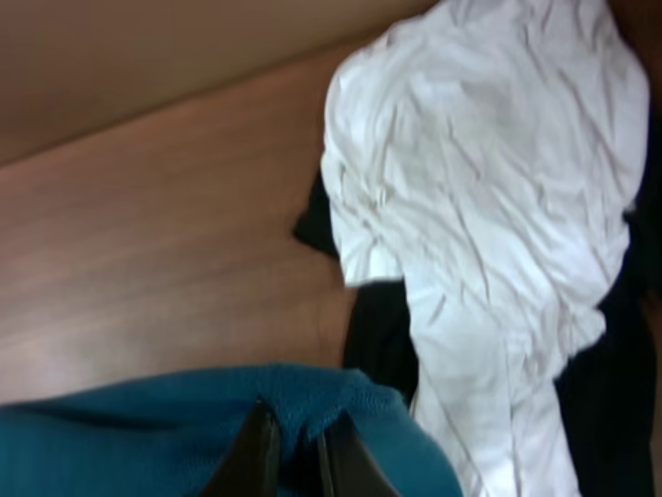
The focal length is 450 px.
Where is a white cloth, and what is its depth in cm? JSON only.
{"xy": [488, 109], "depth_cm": 46.4}
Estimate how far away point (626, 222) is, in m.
0.405
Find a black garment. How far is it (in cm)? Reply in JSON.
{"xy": [604, 384], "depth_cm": 38.3}
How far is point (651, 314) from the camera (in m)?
0.398
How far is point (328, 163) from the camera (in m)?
0.481
